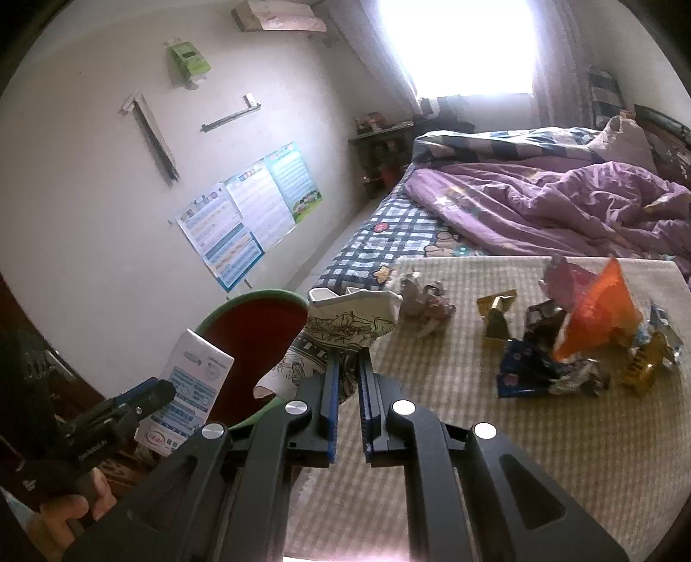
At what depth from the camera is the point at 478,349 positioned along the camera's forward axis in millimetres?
258

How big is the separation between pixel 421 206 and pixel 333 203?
3.961 feet

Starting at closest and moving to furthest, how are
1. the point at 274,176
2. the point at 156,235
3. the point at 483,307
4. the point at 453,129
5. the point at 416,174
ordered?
1. the point at 483,307
2. the point at 156,235
3. the point at 416,174
4. the point at 274,176
5. the point at 453,129

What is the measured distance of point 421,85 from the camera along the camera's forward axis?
6.516 feet

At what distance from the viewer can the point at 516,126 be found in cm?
182.3

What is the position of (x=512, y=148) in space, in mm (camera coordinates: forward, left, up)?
(1145, -959, 829)

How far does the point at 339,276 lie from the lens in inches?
40.01

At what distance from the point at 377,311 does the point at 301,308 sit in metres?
0.235

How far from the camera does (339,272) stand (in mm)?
1037

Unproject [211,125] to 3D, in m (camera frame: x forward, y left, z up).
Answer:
(1.247, 0.832, 1.025)

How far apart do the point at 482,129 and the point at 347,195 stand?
5.183 feet

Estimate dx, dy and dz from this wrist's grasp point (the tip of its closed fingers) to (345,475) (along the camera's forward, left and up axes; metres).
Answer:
(0.077, 0.002, -0.135)

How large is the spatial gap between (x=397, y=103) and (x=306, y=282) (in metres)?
2.072

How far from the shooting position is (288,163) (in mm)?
1822

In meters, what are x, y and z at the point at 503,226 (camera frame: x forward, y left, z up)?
(0.848, -0.589, 0.243)

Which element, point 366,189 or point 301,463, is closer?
point 301,463

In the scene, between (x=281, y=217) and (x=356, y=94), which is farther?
(x=356, y=94)

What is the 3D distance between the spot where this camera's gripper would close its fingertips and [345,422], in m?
0.156

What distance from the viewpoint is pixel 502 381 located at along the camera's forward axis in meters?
0.210

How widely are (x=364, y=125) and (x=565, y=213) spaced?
247.4cm

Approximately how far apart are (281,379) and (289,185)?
6.453ft

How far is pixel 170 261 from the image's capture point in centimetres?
119.4

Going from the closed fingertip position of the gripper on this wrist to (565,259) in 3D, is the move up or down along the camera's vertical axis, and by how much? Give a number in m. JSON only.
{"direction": "up", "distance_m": 0.068}

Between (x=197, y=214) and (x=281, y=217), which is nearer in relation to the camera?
(x=197, y=214)

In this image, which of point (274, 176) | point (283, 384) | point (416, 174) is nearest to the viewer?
point (283, 384)

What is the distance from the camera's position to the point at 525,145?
1.091 metres

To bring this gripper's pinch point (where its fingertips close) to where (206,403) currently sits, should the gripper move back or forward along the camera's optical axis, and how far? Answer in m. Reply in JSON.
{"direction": "forward", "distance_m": 0.055}
